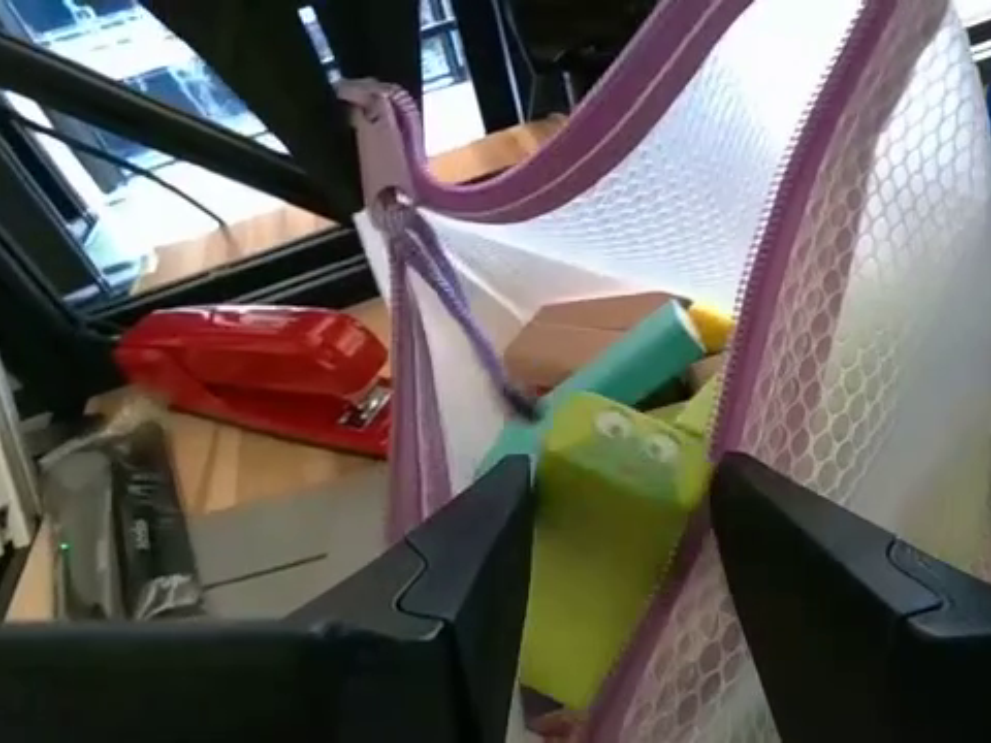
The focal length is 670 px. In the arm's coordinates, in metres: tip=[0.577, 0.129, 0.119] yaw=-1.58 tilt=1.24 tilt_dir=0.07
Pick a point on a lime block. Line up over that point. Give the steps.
Lime block: pixel (601, 519)
Where the gripper would land: (633, 485)
Error right in the picture: about -0.006 m
Error up in the picture: about -0.006 m
Picture right, in the arm's axes = (cos(yaw), sin(yaw)) = (cos(-1.58), sin(-1.58)) = (-0.009, -1.000)
Picture up, in the arm's axes = (-sin(yaw), cos(yaw)) = (1.000, -0.009)
Move = error right * picture right + error up * picture up = -0.006 * (-0.009, -1.000) + (-0.006) * (1.000, -0.009) = (-0.006, 0.006) m
New position = tip + move = (0.577, 0.129) + (-0.006, 0.006) = (0.571, 0.135) m
Distance to move = sqrt((-0.006)^2 + 0.006^2) = 0.008 m
Lined up before the move (within 0.02 m)? 0.008 < 0.02, so yes
